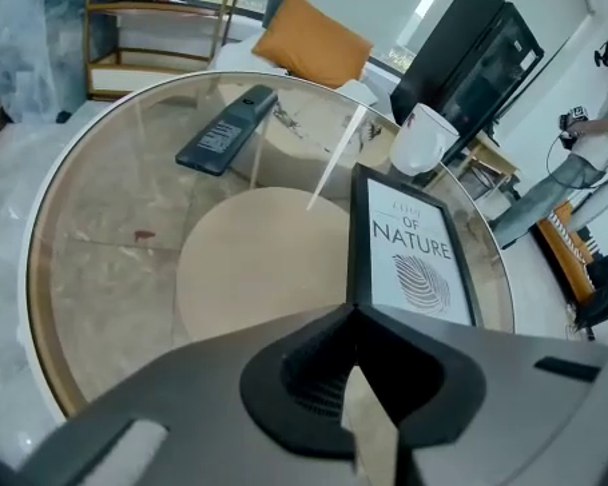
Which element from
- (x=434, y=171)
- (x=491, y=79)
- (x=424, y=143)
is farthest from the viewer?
(x=491, y=79)

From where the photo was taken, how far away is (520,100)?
1.038 meters

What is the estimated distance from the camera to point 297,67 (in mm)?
705

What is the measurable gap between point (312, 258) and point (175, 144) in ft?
1.076

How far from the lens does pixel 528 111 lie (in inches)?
39.61

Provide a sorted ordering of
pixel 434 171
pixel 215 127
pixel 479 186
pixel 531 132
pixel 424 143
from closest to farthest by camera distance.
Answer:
pixel 215 127
pixel 424 143
pixel 434 171
pixel 479 186
pixel 531 132

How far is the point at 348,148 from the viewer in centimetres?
41.5

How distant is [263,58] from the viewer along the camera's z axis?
2.189 ft

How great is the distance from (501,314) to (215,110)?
0.548 meters

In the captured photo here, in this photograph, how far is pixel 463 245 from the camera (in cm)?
30.7

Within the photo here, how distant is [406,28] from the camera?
75.6cm

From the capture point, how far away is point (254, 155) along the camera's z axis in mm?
405

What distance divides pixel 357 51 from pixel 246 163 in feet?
2.972

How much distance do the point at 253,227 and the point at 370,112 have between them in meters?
0.358

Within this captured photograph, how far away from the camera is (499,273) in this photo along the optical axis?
23.8cm

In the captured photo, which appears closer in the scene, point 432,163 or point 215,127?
point 215,127

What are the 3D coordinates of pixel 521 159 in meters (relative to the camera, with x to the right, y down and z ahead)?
(2.484, -0.880, 1.347)

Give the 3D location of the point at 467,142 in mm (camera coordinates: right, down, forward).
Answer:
(864, -526, 765)

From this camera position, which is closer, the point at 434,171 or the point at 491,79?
the point at 434,171

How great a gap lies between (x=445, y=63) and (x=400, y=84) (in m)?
0.326

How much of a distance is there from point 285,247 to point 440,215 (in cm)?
30.8

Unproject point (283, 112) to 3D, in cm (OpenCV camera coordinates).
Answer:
(-5.0, -25.6, 35.6)

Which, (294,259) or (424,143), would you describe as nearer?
(424,143)
